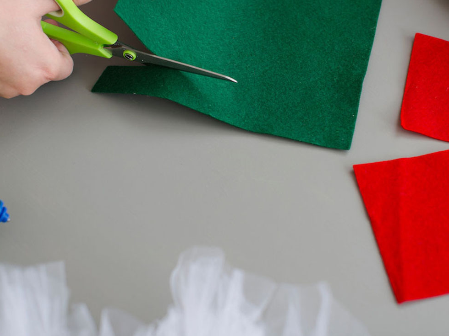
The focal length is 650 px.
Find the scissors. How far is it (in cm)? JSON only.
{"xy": [94, 31], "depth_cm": 52.7}
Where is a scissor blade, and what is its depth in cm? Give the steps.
Location: (165, 61)
Endpoints: (108, 47), (236, 81)
Apparent size = sqrt((236 - 108)^2 + (81 - 47)^2) = 132 px
Actual size: about 10.7 cm
Distance = focal length * actual size / apparent size = 650 * 10.7 / 132 = 52.7 cm
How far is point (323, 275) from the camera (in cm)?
46.4
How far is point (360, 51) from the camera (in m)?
0.566
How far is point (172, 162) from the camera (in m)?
0.511
